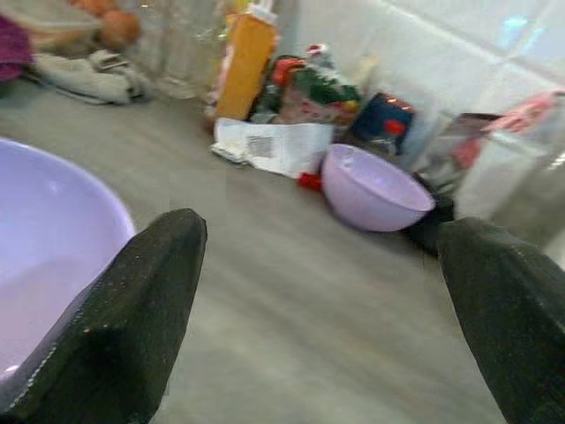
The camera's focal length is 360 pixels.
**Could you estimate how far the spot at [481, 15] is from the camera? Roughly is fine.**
0.50 metres

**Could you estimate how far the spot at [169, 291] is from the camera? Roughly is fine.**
0.07 metres

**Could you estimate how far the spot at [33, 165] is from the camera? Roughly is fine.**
0.18 metres

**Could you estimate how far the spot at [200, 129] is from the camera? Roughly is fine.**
0.47 metres

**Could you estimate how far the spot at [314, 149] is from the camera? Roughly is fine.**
0.48 metres

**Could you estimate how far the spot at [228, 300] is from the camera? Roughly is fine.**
0.24 metres

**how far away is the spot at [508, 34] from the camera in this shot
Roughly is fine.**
0.49 metres

